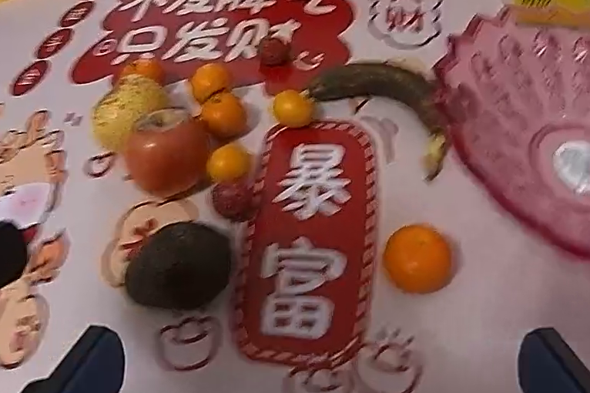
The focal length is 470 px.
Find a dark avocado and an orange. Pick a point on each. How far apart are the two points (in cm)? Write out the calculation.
Dark avocado: at (180, 269), depth ≈ 28.1 cm
Orange: at (416, 252), depth ≈ 28.7 cm
Difference across the image ≈ 14.7 cm
Depth difference = 28.7 − 28.1 = 0.6 cm
Total distance = √(difference across the image² + depth difference²) = √(14.7² + 0.6²) = 14.7 cm
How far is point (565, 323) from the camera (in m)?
0.28
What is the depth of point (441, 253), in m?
0.29
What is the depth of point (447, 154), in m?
0.37
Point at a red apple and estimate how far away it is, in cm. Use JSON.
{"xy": [167, 144], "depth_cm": 33.2}
